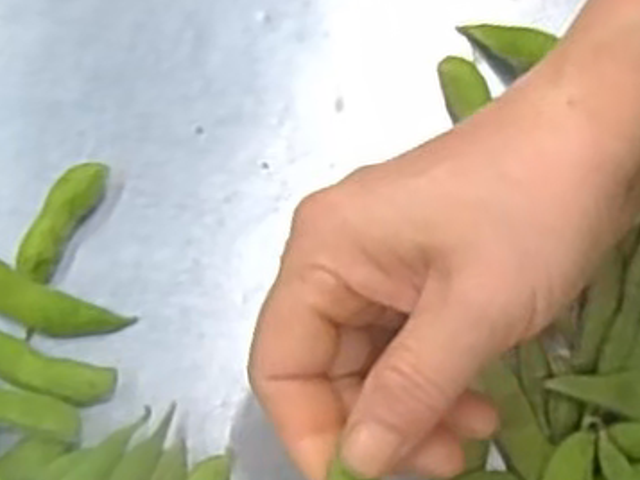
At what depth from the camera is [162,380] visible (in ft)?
1.245

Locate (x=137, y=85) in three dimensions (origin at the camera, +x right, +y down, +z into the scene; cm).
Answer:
(-6.5, -5.5, 41.4)

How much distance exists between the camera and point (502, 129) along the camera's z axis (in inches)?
11.08

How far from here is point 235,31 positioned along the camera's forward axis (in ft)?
1.387

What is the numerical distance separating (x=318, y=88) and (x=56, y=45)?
0.310ft

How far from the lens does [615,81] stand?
27.8 centimetres

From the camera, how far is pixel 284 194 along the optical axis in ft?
1.317

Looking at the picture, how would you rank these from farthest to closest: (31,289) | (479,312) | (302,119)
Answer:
(302,119), (31,289), (479,312)

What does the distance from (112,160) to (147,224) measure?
0.091ft

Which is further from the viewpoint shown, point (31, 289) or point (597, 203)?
point (31, 289)

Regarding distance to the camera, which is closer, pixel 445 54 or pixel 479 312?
pixel 479 312

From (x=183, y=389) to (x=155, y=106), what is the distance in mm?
102

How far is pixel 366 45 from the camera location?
1.386 feet

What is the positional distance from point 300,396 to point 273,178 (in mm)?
122

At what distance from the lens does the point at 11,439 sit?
1.202 feet

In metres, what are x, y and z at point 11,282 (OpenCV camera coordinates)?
(-0.100, 0.014, 0.376)

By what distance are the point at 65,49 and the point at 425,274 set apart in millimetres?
191

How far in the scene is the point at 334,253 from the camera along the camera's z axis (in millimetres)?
285

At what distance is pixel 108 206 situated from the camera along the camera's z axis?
397mm

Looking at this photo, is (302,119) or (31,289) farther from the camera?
(302,119)

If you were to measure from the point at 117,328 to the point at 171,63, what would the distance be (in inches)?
3.94

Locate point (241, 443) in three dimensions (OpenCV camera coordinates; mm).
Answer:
(-26, 66, 376)

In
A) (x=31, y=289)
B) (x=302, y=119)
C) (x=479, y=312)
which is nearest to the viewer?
(x=479, y=312)
